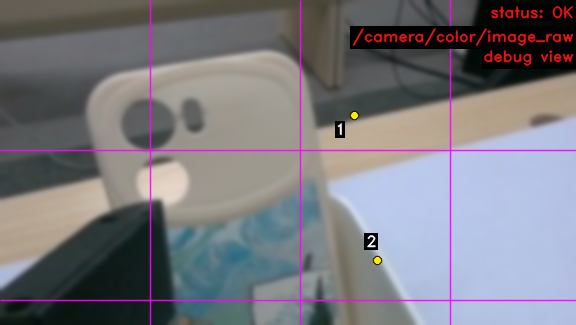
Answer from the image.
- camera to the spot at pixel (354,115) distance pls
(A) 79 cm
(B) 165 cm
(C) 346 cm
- B
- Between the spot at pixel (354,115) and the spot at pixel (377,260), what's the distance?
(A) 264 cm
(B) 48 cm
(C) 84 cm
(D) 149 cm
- D
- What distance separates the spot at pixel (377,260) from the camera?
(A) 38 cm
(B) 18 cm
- B
